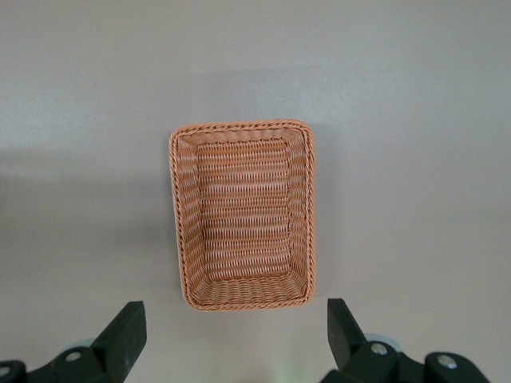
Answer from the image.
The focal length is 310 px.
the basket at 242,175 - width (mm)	240
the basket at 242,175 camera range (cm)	58.5
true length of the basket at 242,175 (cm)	33.9
